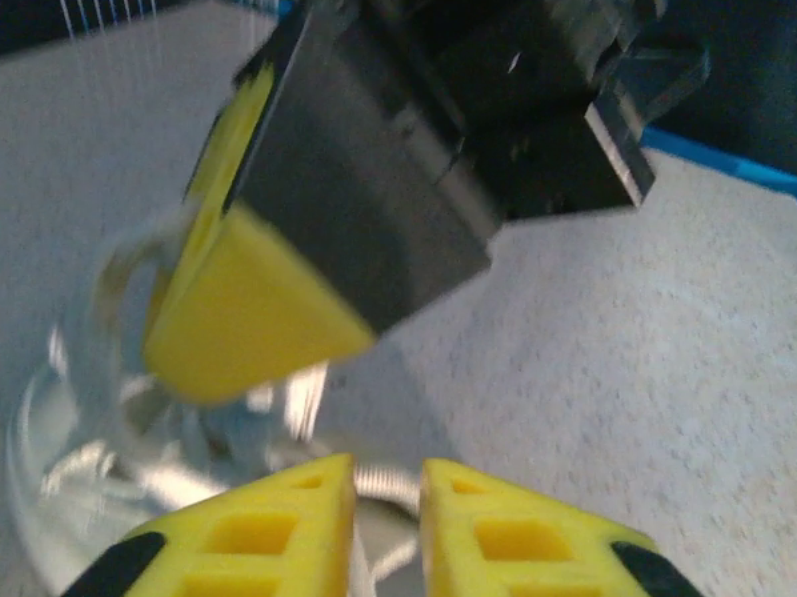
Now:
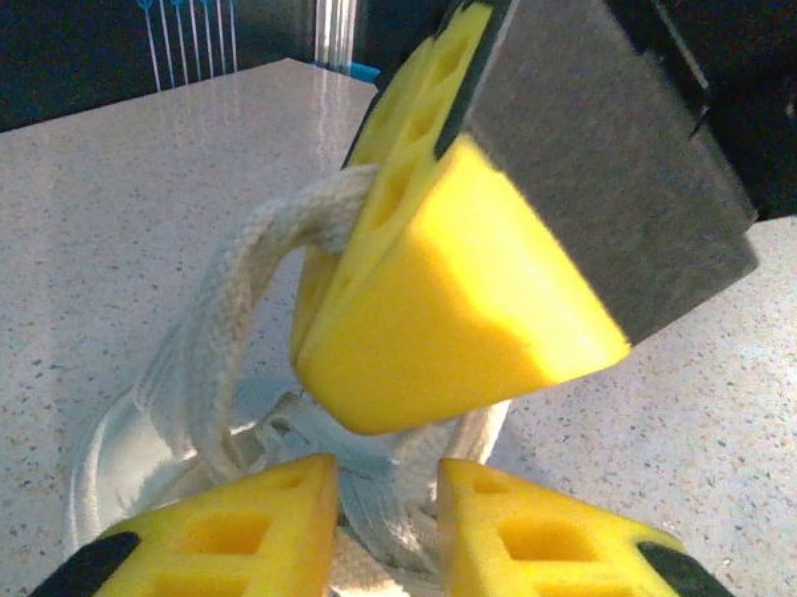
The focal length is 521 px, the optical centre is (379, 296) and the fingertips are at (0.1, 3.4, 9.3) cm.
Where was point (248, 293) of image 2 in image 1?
[112, 302]
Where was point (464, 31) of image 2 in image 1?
[261, 91]
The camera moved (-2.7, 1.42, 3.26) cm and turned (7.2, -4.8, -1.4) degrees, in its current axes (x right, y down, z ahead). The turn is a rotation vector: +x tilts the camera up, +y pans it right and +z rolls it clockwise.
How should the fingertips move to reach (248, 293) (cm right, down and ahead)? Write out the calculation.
In image 1: (112, 302)
Lens distortion: small
With the camera's turn undone = (112, 302) rotated by (-7.2, 4.8, 1.4) degrees = (162, 361)
Shift in x = 162 − 248 = -86 px
Pixels from centre = 162 − 379 = -217 px
Depth = (focal length × move right − pixels from centre × move ahead) ÷ shift = (521 × (-2.7) − (-217) × 3.26) ÷ (-86) = (-1406.7 − (-707.42)) ÷ (-86) = -699.28 ÷ (-86) = 8.1 cm
Right of the camera = (x − centre x) × depth ÷ focal length = (248 − 379) × 8.1 ÷ 521 = -2.0 cm
Down from the camera = (y − centre y) × depth ÷ focal length = (293 − 296) × 8.1 ÷ 521 = 0.0 cm
Offset = (right, down, depth) − fingertips = (-2.0, 0.0, 8.1) − (0.1, 3.4, 9.3) = (-2.1, -3.4, -1.2) cm
Between the fingers? no
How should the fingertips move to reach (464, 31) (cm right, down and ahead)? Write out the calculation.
In image 1: (261, 91)
Lens distortion: small
With the camera's turn undone = (261, 91) rotated by (-7.2, 4.8, 1.4) degrees = (314, 164)
Shift in x = 314 − 464 = -150 px
Pixels from centre = 314 − 379 = -65 px
Depth = (focal length × move right − pixels from centre × move ahead) ÷ shift = (521 × (-2.7) − (-65) × 3.26) ÷ (-150) = (-1406.7 − (-211.9)) ÷ (-150) = -1194.8 ÷ (-150) = 8.0 cm
Right of the camera = (x − centre x) × depth ÷ focal length = (464 − 379) × 8.0 ÷ 521 = 1.3 cm
Down from the camera = (y − centre y) × depth ÷ focal length = (31 − 296) × 8.0 ÷ 521 = -4.1 cm
Offset = (right, down, depth) − fingertips = (1.3, -4.1, 8.0) − (0.1, 3.4, 9.3) = (1.2, -7.5, -1.3) cm
Between the fingers? no
